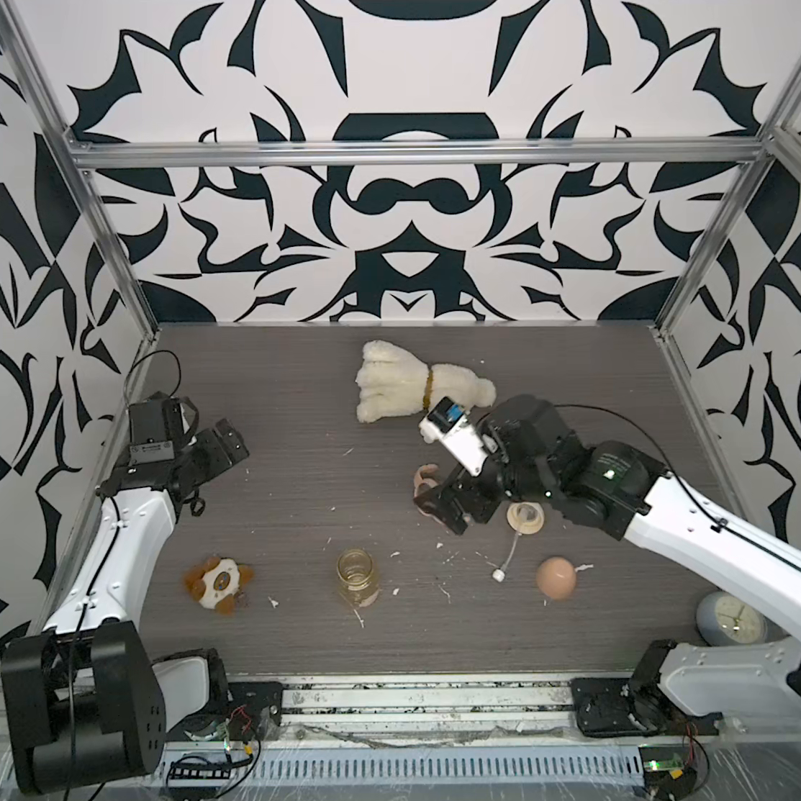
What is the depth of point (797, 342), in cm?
88.1
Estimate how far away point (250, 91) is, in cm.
87.5
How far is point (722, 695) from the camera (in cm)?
57.4
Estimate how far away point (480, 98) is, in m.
0.891
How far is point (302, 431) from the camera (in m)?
1.061
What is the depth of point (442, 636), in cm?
82.8
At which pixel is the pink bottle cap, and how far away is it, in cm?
(555, 578), 84.1 cm
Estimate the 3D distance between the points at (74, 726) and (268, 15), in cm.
88.2
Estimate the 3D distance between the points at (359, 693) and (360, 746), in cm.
6.4
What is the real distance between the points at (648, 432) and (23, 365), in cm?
89.1
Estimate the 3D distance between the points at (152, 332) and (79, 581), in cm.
86.8
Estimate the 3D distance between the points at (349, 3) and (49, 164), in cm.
56.7
